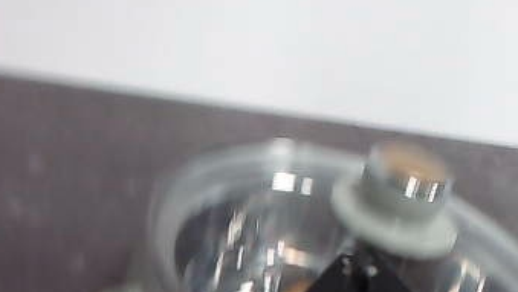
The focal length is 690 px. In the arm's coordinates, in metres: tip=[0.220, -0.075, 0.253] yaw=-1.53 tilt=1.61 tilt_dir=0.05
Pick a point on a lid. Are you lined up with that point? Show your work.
Lid: at (249, 220)
Where the gripper would land if lowered vertically: below the image
Error right in the image ≈ -0.025 m
Error up in the image ≈ 0.248 m
Image right, in the arm's axes = (cos(yaw), sin(yaw)) = (cos(-1.53), sin(-1.53)) = (0.041, -0.999)
Image up, in the arm's axes = (-sin(yaw), cos(yaw)) = (0.999, 0.041)
Move = error right × image right + error up × image up = -0.025 × (0.041, -0.999) + 0.248 × (0.999, 0.041) = (0.247, 0.035) m
New position = tip + move = (0.220, -0.075) + (0.247, 0.035) = (0.467, -0.040) m
Distance to move = √(0.247² + 0.035²) = 0.249 m
Lined up (within 0.02 m)? 0.249 ≥ 0.02, so no
